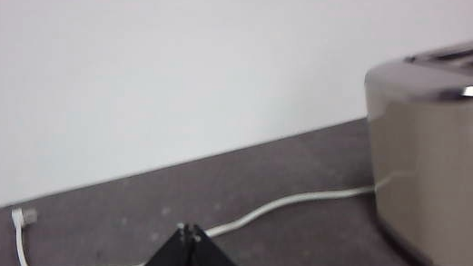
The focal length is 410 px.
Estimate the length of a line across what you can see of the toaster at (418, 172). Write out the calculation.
Real size ≈ 19.4 cm
Endpoints: (418, 54), (418, 260)
Size in the image = 260 - 54 = 206 px
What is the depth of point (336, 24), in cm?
75.7
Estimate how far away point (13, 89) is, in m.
0.727
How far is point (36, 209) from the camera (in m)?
0.745
